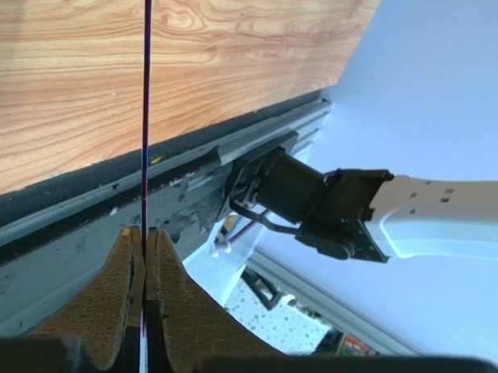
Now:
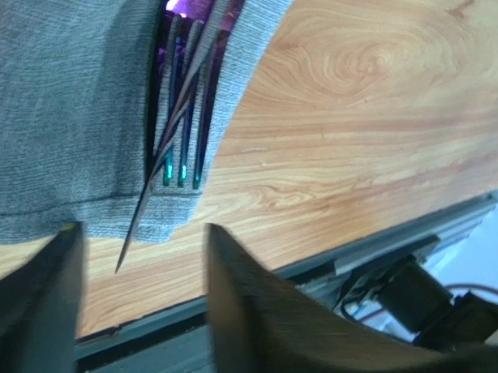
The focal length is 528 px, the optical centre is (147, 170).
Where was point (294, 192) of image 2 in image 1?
[184, 7]
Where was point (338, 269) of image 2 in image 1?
[222, 158]
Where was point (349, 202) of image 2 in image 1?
[234, 51]
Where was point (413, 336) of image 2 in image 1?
[297, 225]
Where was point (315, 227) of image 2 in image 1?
[204, 80]
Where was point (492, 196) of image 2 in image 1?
[326, 99]
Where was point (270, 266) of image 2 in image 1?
[163, 133]
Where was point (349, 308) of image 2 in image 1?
[235, 208]
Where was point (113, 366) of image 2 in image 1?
out of view
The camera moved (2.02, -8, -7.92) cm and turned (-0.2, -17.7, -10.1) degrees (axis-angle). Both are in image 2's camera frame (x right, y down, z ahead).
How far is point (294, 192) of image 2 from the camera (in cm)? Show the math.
Same point in image 1: (184, 7)
Lens distortion: small
With the camera's turn undone = (184, 7) rotated by (0.2, 17.7, 10.1) degrees = (388, 16)
Parallax in y = 16 - 192 = -176 px
Pixels from centre = 16 - 170 = -154 px
Depth = (focal length · move down - pixels from centre · move ahead) / parallax = (528 · (-8) - (-154) · (-7.92)) / (-176) = (-4224 - 1219.68) / (-176) = -5443.68 / (-176) = 30.9 cm
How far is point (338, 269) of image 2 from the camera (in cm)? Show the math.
Same point in image 1: (222, 158)
Lens distortion: small
With the camera's turn undone = (222, 158) rotated by (0.2, 17.7, 10.1) degrees = (402, 185)
Parallax in y = 185 - 269 = -84 px
Pixels from centre = 185 - 170 = 15 px
Depth = (focal length · move down - pixels from centre · move ahead) / parallax = (528 · (-8) - 15 · (-7.92)) / (-84) = (-4224 - (-118.8)) / (-84) = -4105.2 / (-84) = 48.9 cm
